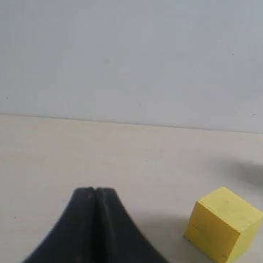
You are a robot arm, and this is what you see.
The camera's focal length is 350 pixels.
**What's the range from the camera to the yellow cube near 223,226? Roughly is fine.**
406 millimetres.

**Before the grasp: does the yellow cube near 223,226 fit within a 69 millimetres grip aperture?**
No.

